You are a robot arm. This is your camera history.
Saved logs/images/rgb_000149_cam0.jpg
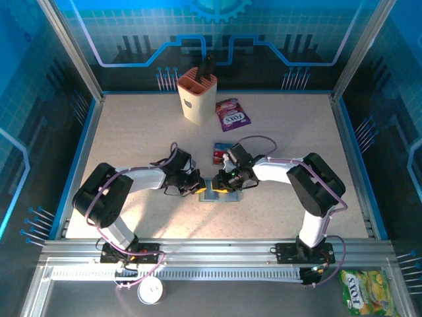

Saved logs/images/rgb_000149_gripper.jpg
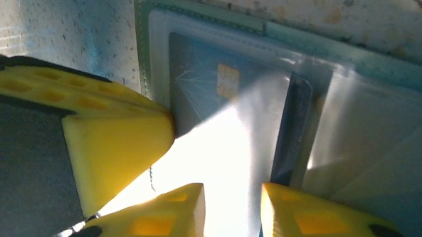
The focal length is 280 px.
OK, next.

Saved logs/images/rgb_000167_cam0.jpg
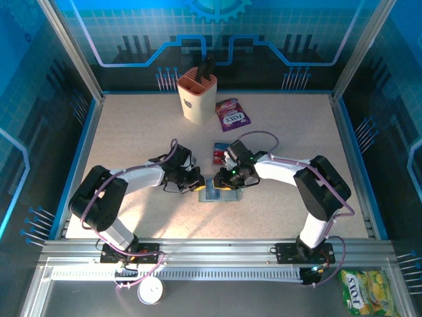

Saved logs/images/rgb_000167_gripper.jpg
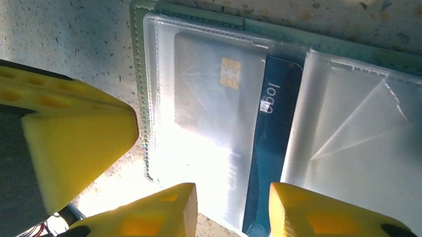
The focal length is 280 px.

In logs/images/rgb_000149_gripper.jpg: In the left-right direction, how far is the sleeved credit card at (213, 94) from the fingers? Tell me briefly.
Probably 0.007 m left.
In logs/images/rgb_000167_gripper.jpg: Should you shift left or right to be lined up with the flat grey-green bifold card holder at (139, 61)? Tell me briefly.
left
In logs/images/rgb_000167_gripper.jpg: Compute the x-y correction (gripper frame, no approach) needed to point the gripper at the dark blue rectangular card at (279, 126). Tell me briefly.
Approximately 0.016 m right and 0.019 m up.
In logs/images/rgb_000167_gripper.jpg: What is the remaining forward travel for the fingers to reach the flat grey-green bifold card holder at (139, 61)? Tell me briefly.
0.068 m from the fingertips.
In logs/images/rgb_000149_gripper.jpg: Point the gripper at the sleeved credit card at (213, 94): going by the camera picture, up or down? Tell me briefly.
Up, in the image.
